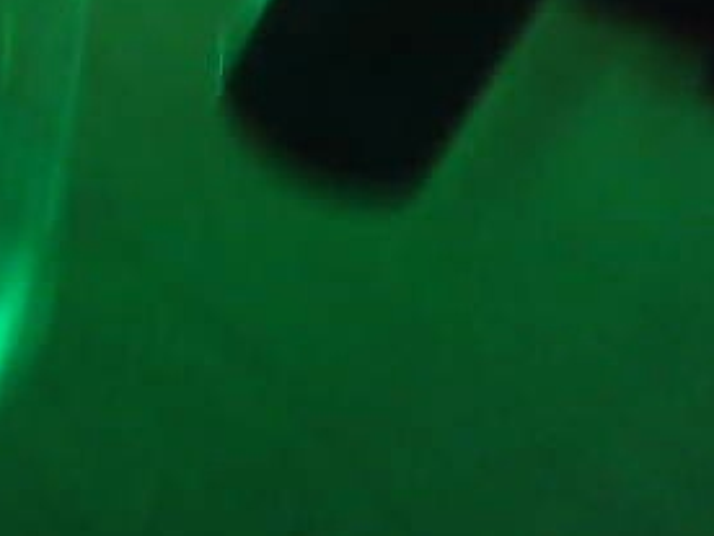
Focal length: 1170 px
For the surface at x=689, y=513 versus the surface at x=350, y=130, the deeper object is the surface at x=689, y=513.
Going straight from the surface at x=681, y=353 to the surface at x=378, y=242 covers 16.3 cm.
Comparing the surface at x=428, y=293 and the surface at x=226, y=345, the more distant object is the surface at x=428, y=293.
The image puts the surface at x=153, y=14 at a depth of 69.0 cm.
